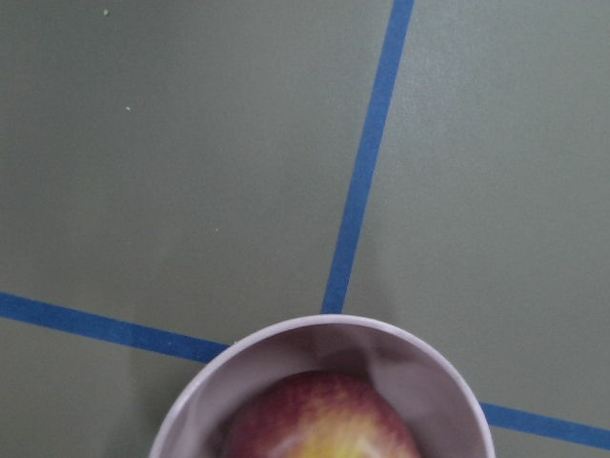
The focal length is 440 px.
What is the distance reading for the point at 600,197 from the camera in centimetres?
23.5

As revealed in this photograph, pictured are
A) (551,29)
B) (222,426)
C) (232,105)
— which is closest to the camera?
(222,426)

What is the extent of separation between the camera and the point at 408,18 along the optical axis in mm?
219

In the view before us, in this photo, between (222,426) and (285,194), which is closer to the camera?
(222,426)

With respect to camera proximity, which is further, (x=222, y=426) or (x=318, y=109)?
(x=318, y=109)

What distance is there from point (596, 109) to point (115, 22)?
245 mm

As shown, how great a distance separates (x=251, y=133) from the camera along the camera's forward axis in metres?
0.21

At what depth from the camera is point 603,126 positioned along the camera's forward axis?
236 mm

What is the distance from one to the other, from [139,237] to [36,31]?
0.10 m

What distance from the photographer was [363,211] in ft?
0.70

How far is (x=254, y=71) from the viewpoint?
20.7 cm

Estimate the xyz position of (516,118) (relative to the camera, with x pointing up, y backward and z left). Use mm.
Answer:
(58, -227, -109)

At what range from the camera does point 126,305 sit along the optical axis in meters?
0.20

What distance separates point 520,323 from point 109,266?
0.662ft

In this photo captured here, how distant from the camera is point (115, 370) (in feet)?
0.64

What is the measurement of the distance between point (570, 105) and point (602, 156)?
1.30 inches

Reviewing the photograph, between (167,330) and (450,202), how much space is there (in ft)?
0.49

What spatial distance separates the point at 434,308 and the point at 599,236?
10.1 cm

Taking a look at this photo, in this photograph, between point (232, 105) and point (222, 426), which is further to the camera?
point (232, 105)

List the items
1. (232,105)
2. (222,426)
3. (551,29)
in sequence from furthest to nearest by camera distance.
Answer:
(551,29)
(232,105)
(222,426)

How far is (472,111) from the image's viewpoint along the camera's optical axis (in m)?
0.22

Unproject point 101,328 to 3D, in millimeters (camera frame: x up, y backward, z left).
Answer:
(-43, -194, 89)

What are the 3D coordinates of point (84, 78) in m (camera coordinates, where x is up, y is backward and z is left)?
(0.067, -0.196, 0.098)
